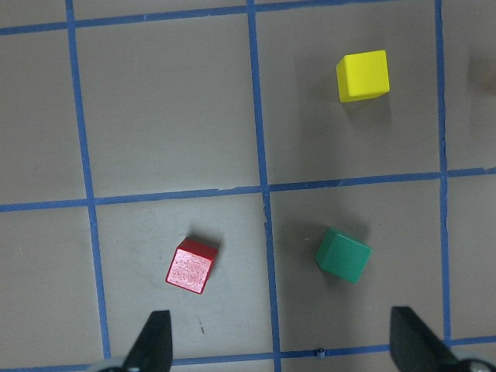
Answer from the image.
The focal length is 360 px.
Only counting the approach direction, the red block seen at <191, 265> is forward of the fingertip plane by 28.8 centimetres.
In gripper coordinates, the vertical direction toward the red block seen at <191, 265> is down.
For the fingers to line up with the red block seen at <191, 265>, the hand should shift 8.7 centimetres to the left.
